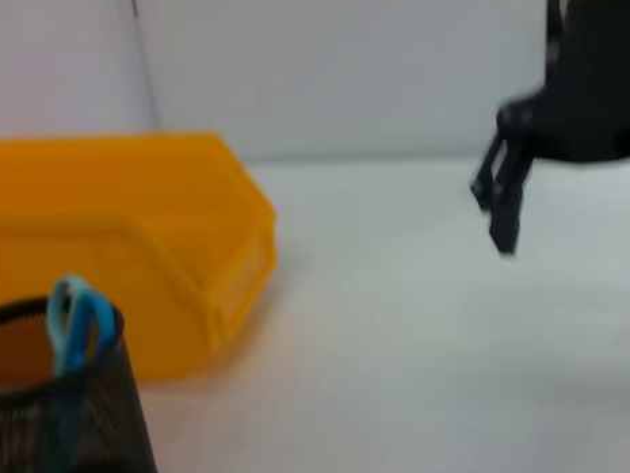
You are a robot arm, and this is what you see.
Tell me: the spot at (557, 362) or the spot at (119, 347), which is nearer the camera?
The spot at (119, 347)
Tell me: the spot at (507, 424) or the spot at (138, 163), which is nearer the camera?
The spot at (507, 424)
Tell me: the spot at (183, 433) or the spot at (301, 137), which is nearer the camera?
The spot at (183, 433)
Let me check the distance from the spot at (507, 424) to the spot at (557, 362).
Approximately 67 mm
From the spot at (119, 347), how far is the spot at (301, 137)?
Approximately 534 mm
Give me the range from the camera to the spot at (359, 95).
Approximately 820 mm
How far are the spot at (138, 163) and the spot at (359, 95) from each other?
Approximately 319 mm
